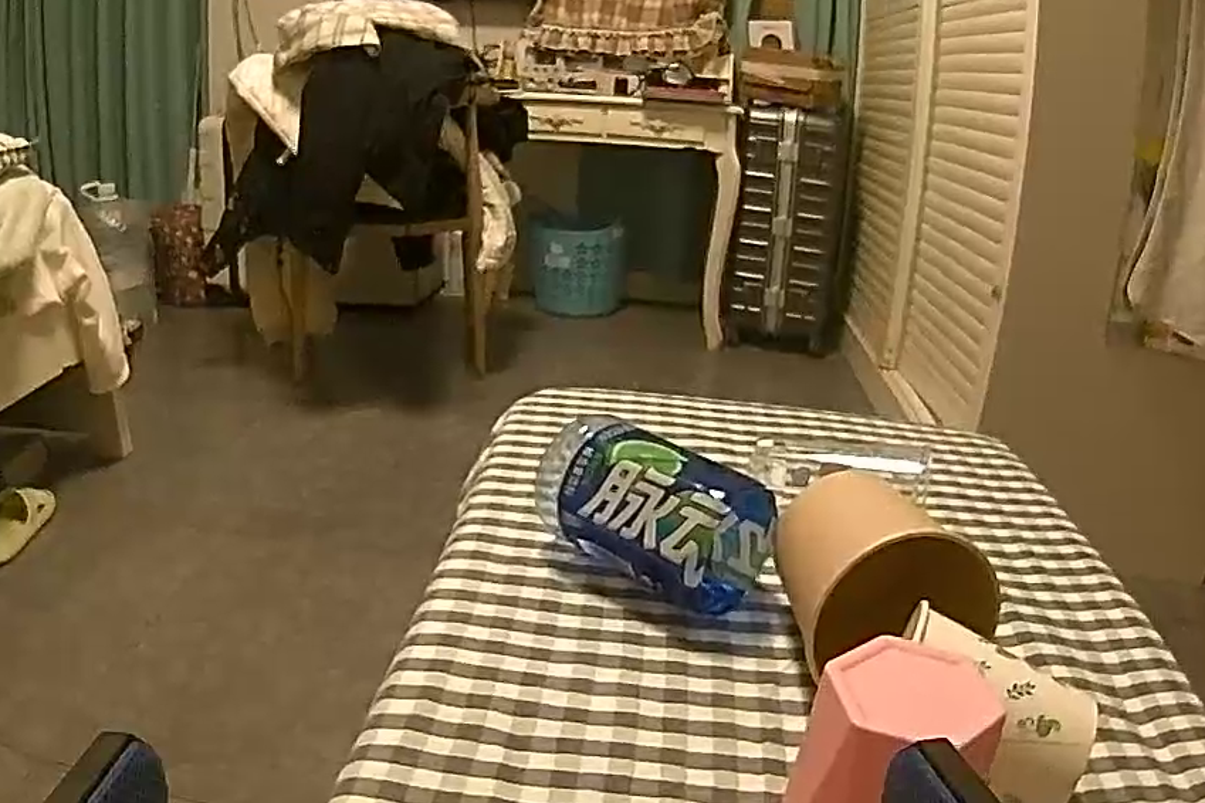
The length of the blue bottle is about 5 inches.
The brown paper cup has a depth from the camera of 12 inches.
